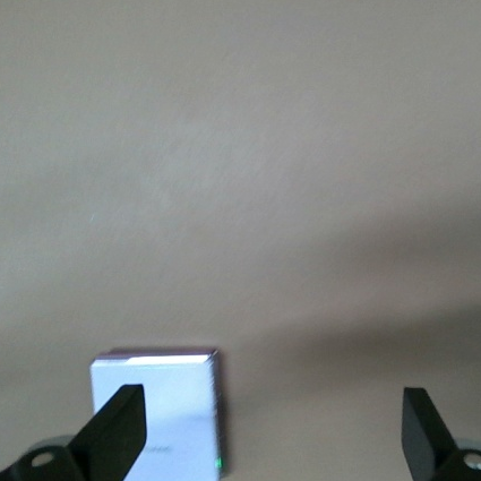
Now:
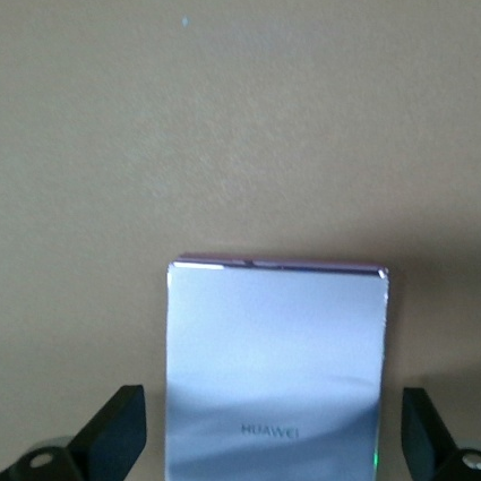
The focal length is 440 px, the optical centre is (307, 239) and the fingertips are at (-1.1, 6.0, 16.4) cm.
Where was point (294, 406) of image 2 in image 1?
[169, 434]
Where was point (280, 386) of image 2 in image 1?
[159, 424]
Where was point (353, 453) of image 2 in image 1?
[204, 458]
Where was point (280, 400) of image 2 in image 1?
[161, 431]
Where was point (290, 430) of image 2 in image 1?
[168, 448]
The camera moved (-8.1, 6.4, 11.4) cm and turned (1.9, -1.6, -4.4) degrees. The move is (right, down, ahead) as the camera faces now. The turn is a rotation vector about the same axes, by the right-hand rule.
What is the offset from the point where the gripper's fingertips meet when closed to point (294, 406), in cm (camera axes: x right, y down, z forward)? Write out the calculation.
In image 1: (169, 434)
Lens distortion: small
With the camera's turn undone = (169, 434) rotated by (-1.9, 1.6, 4.4) degrees = (165, 439)
Disparity in x = 165 − 294 = -129 px
Pixels from centre = 165 − 307 = -142 px
Depth = (focal length × move right − pixels from centre × move ahead) / disparity = (440 × (-8.1) − (-142) × 11.4) / (-129) = (-3564 − (-1618.8)) / (-129) = -1945.2 / (-129) = 15.1 cm
Right of the camera = (x − centre x) × depth / focal length = (294 − 307) × 15.1 / 440 = -0.4 cm
Down from the camera = (y − centre y) × depth / focal length = (406 − 239) × 15.1 / 440 = 5.7 cm
From the fingertips = (right, down, depth) − fingertips = (-0.4, 5.7, 15.1) − (-1.1, 6.0, 16.4) = (0.7, -0.3, -1.3) cm
Would the fingertips close on that exact spot? yes
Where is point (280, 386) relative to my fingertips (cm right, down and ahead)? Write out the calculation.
In image 1: (159, 424)
Lens distortion: small
With the camera's turn undone = (159, 424) rotated by (-1.9, 1.6, 4.4) degrees = (156, 428)
Disparity in x = 156 − 280 = -124 px
Pixels from centre = 156 − 307 = -151 px
Depth = (focal length × move right − pixels from centre × move ahead) / disparity = (440 × (-8.1) − (-151) × 11.4) / (-124) = (-3564 − (-1721.4)) / (-124) = -1842.6 / (-124) = 14.9 cm
Right of the camera = (x − centre x) × depth / focal length = (280 − 307) × 14.9 / 440 = -0.9 cm
Down from the camera = (y − centre y) × depth / focal length = (386 − 239) × 14.9 / 440 = 5.0 cm
From the fingertips = (right, down, depth) − fingertips = (-0.9, 5.0, 14.9) − (-1.1, 6.0, 16.4) = (0.2, -1.0, -1.5) cm
Would the fingertips close on that exact spot? maybe
